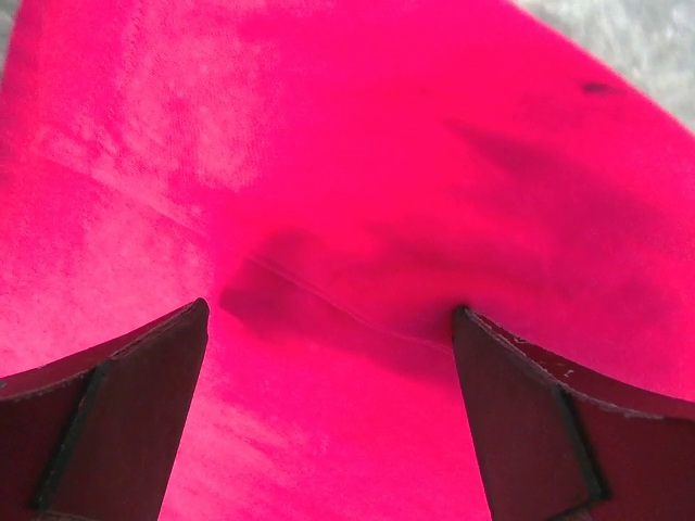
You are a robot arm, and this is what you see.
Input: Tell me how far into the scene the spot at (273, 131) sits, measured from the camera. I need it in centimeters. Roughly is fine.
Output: The camera is 13 centimeters from the spot at (273, 131).
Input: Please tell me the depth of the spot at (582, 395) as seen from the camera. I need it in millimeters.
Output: 71 millimeters or so.
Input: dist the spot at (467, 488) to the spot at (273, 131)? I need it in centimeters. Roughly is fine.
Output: I'd say 16 centimeters.
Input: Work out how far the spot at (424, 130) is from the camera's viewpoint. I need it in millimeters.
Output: I'd say 127 millimeters.
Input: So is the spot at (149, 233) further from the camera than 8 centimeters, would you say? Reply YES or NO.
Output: YES
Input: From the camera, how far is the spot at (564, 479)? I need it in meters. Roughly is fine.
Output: Around 0.07 meters.
